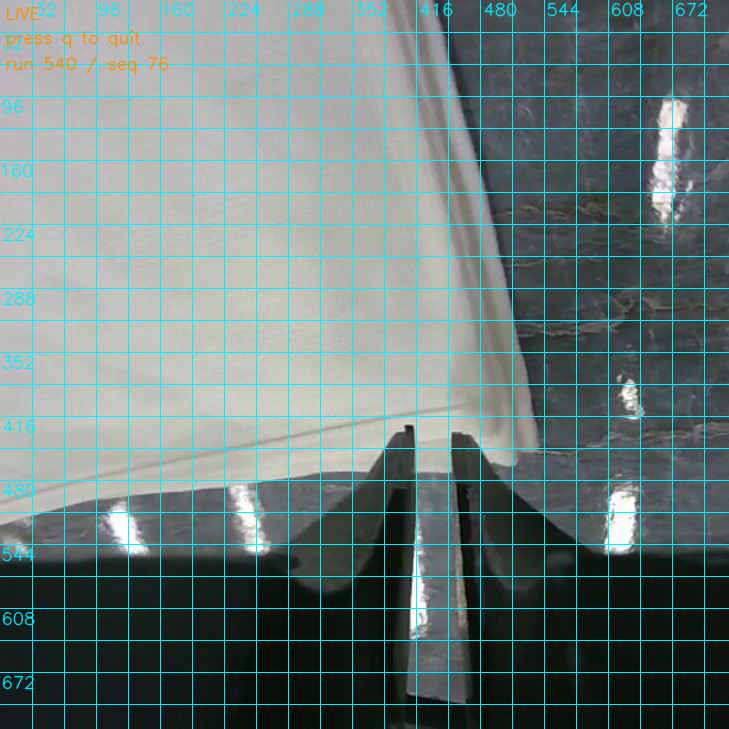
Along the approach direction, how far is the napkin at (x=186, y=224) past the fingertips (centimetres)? 5.8
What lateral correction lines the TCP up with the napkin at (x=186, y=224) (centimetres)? left: 6.9
